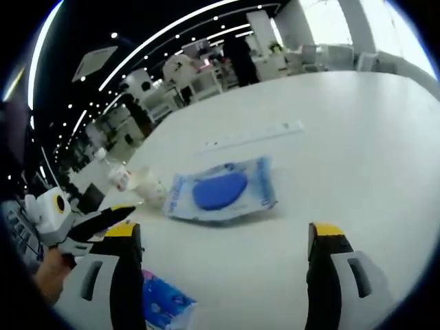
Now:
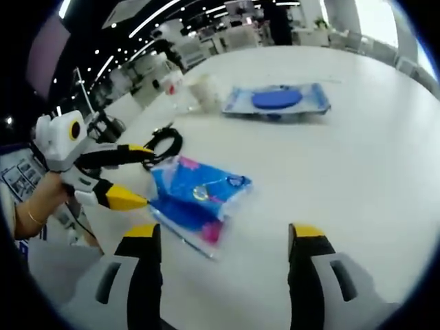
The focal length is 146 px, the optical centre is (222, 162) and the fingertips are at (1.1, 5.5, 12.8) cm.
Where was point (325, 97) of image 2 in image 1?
[271, 186]
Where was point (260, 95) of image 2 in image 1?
[203, 184]
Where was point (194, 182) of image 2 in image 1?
[151, 298]
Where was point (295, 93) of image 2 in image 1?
[240, 179]
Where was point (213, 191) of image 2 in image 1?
[164, 308]
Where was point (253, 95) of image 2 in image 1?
[196, 184]
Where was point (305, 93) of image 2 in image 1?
[251, 175]
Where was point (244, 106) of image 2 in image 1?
[186, 205]
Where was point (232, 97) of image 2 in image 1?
[173, 192]
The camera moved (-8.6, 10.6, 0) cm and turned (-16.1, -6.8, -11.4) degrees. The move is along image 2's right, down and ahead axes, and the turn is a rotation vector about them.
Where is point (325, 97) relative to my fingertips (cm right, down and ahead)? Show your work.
In image 1: (271, 186)
Lens distortion: too large to triangulate
Depth by eye ≈ 18.3 cm
Right of the camera ≈ 17.4 cm
Down from the camera ≈ -11.0 cm
From the fingertips = (right, down, depth) − fingertips = (17.4, -11.0, 18.3) − (1.1, 5.5, 12.8) = (16.3, -16.5, 5.5) cm
Is that point where the fingertips would close? no
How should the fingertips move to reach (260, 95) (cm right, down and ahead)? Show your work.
In image 1: (203, 184)
Lens distortion: too large to triangulate
Depth by eye ≈ 28.0 cm
Right of the camera ≈ 8.1 cm
Down from the camera ≈ -14.3 cm
From the fingertips = (right, down, depth) − fingertips = (8.1, -14.3, 28.0) − (1.1, 5.5, 12.8) = (7.0, -19.8, 15.2) cm
Is that point where the fingertips would close? no
